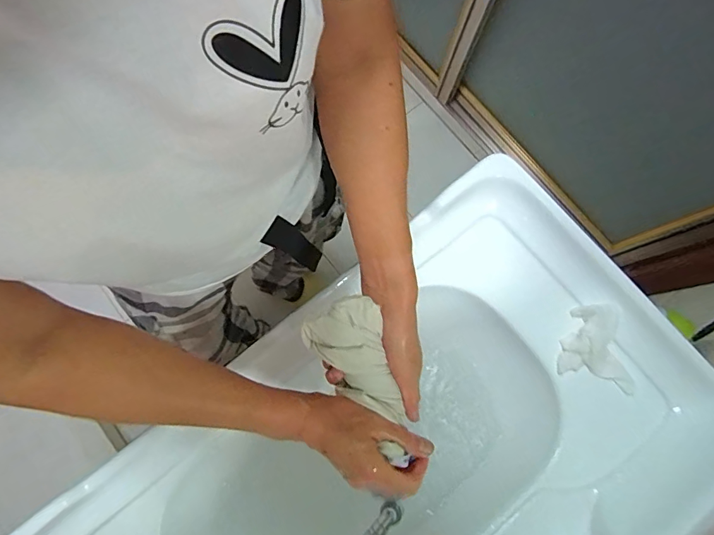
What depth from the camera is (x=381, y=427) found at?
1.334 feet

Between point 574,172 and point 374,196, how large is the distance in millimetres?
1083

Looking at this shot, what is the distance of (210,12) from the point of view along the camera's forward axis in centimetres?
18.7

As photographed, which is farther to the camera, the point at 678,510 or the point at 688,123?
the point at 688,123

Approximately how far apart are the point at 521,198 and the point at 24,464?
1.625 meters

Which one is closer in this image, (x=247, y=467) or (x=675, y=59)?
(x=247, y=467)

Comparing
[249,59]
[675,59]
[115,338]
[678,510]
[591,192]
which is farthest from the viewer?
[591,192]

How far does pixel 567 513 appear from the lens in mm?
551

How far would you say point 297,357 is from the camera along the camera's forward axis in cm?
56.7

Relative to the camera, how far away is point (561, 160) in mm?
1302

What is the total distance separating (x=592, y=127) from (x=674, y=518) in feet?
3.074

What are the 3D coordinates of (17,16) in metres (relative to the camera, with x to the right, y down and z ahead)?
(-0.116, -0.085, 0.148)

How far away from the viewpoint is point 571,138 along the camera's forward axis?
1230 mm

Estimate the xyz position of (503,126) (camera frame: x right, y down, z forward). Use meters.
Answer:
(0.459, -0.443, 1.396)

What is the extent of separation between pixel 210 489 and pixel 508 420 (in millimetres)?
433

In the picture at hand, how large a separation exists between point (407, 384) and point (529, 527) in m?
0.287

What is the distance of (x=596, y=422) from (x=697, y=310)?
0.698 metres

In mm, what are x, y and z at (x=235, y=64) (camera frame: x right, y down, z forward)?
(-58, -97, 209)

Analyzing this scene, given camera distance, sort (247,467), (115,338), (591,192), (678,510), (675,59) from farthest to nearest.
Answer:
(591,192), (675,59), (247,467), (678,510), (115,338)

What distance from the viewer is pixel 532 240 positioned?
1.987 ft

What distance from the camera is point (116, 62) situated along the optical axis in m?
0.178

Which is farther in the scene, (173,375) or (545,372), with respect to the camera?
(545,372)

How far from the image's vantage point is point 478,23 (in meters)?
1.116
